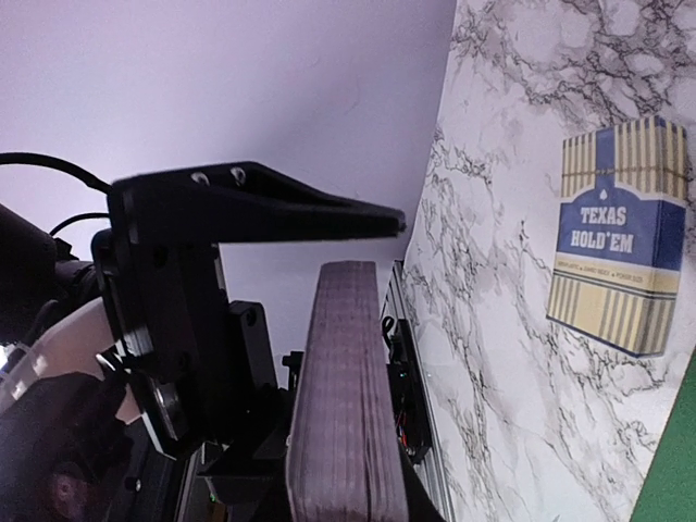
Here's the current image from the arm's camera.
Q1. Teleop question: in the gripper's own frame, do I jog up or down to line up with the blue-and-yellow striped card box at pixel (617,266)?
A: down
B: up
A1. B: up

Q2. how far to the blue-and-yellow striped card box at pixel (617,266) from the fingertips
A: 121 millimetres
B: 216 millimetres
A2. A: 121 millimetres

